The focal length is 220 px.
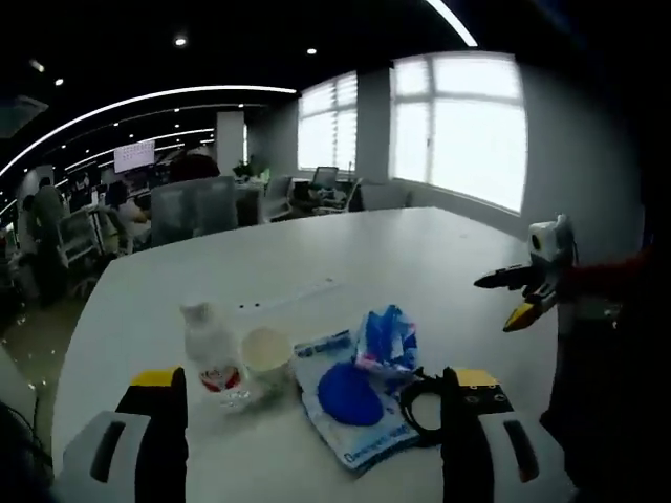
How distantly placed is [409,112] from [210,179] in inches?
96.00

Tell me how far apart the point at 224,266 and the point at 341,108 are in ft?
11.156

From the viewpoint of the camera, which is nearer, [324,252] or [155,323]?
[155,323]

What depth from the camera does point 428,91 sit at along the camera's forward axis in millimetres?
1804

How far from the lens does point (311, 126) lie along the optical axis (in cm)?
360.6

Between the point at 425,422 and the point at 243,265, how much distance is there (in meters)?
0.599

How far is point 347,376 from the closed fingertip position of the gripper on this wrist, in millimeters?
219

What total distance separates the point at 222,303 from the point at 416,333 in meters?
0.425

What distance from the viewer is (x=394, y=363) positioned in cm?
30.2

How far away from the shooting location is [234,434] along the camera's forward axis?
21.4 cm

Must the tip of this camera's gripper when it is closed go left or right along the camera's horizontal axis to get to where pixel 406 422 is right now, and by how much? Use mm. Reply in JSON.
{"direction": "right", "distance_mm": 105}

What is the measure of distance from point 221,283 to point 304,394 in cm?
39.0

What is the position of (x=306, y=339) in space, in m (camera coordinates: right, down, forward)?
(-0.041, 0.138, 0.383)

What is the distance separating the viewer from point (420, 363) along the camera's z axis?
12.54 inches

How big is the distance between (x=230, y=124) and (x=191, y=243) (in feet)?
16.621

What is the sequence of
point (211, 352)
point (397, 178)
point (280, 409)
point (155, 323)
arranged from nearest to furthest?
point (211, 352), point (280, 409), point (155, 323), point (397, 178)

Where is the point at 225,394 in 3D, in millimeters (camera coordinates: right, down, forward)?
(-136, 173, 231)

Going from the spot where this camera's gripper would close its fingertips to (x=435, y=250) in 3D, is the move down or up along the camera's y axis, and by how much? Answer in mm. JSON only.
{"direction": "up", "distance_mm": 89}

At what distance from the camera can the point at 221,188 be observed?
3.083 ft

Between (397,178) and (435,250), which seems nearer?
(435,250)

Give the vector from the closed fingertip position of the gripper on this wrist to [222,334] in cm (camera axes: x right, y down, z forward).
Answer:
(-11.2, 2.7, 8.6)

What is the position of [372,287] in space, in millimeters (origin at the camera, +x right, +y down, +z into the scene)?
(101, 59, 513)

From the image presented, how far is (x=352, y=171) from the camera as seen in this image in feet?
10.369

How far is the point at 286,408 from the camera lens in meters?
0.262

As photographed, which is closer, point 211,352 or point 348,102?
point 211,352

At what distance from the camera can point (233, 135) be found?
439.0 centimetres

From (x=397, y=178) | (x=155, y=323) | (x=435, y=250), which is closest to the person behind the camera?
(x=155, y=323)
